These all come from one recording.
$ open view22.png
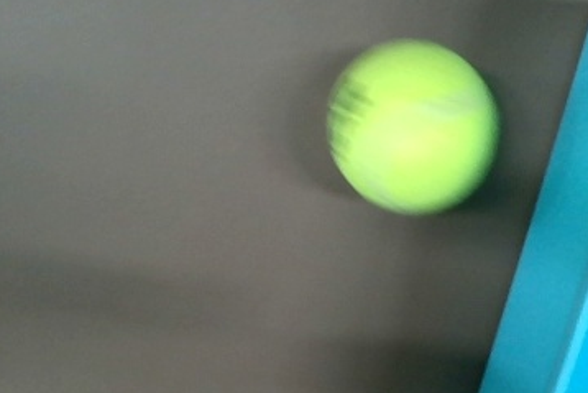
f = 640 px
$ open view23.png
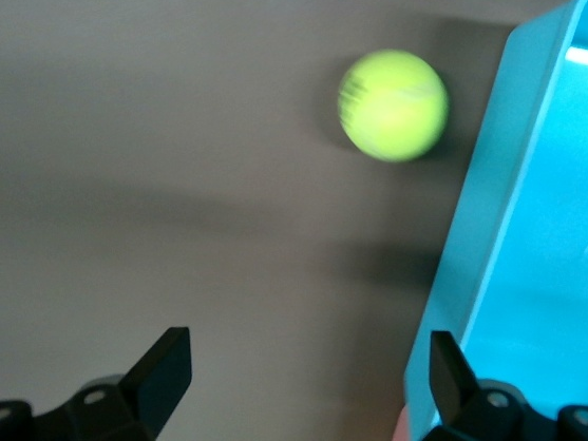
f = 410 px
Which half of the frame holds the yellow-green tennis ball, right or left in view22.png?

right

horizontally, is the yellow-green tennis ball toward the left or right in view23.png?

right

